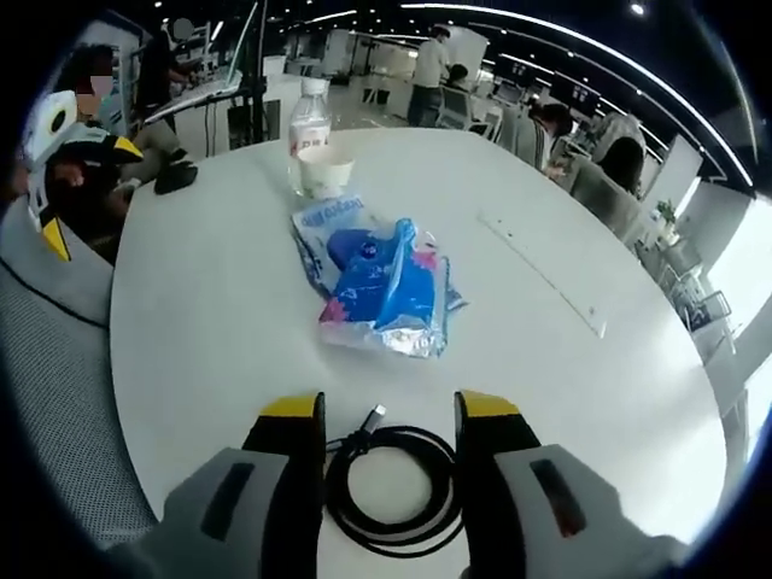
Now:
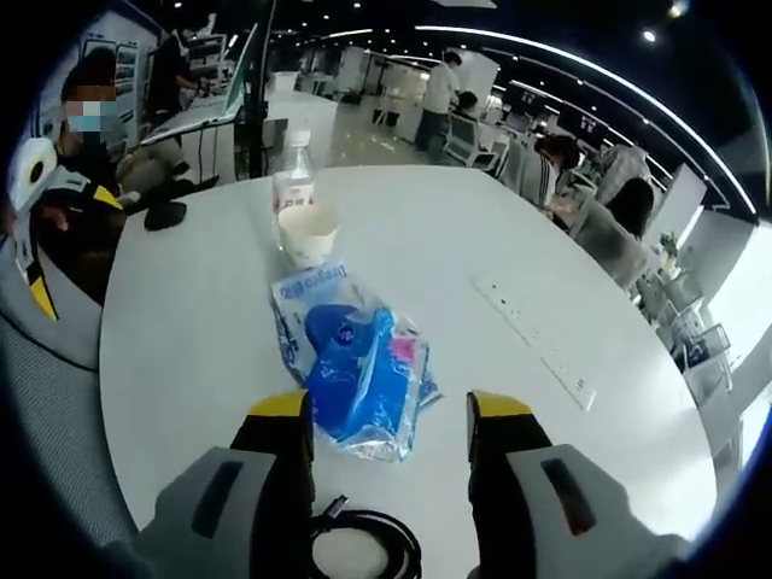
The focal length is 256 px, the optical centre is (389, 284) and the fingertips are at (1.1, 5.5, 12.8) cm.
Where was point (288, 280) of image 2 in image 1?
[309, 210]
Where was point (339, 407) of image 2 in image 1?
[372, 302]
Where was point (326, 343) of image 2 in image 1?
[350, 259]
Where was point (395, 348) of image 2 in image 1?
[417, 258]
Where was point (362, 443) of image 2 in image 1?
[400, 329]
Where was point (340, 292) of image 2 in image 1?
[359, 220]
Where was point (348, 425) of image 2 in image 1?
[383, 313]
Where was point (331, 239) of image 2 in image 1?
[348, 170]
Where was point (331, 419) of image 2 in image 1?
[364, 313]
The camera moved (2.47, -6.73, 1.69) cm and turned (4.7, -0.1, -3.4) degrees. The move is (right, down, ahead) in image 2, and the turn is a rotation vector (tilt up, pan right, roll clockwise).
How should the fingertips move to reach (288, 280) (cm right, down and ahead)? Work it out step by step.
In image 1: (309, 210)
Lens distortion: too large to triangulate
Depth ~ 28.5 cm
Right of the camera ~ -11.9 cm
Down from the camera ~ -0.5 cm
Offset = (right, down, depth) - fingertips = (-11.9, -0.5, 28.5) - (1.1, 5.5, 12.8) = (-13.0, -6.0, 15.7) cm
Between the fingers? no
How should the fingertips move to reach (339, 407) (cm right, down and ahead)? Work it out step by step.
In image 1: (372, 302)
Lens distortion: too large to triangulate
Depth ~ 18.2 cm
Right of the camera ~ -3.9 cm
Down from the camera ~ 9.6 cm
Offset = (right, down, depth) - fingertips = (-3.9, 9.6, 18.2) - (1.1, 5.5, 12.8) = (-5.0, 4.1, 5.4) cm
Between the fingers? no
